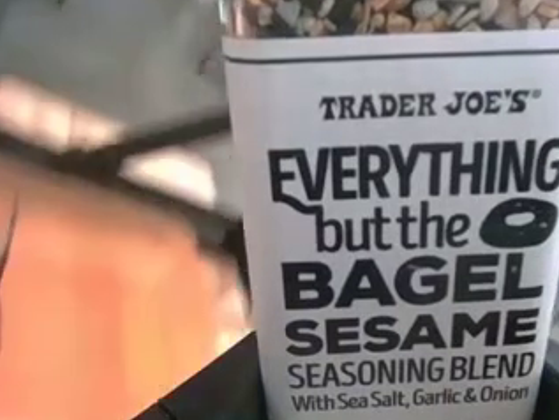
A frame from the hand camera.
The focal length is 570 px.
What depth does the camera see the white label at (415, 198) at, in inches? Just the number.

2.8

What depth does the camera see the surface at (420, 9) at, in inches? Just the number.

2.5

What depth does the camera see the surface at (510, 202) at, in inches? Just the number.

2.7

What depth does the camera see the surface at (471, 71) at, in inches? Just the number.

2.5

